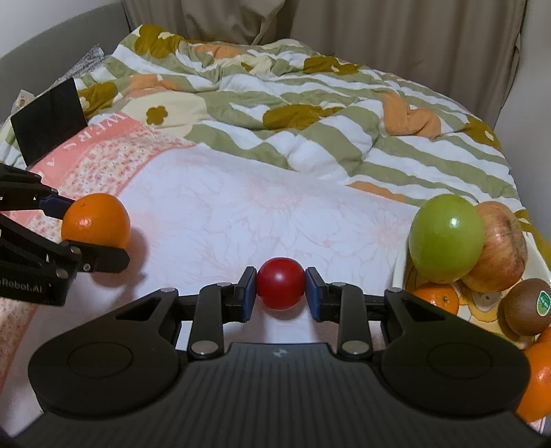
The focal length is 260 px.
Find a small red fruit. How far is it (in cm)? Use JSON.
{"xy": [280, 287], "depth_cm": 13.0}
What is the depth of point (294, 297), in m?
0.132
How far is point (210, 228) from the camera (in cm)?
20.5
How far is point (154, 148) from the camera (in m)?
0.278
